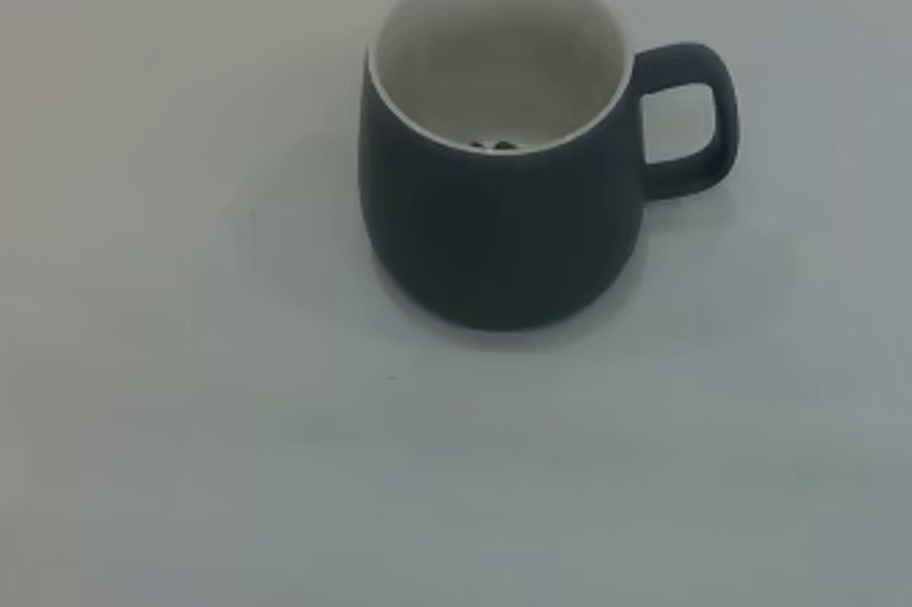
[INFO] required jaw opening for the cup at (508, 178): 9.7 centimetres
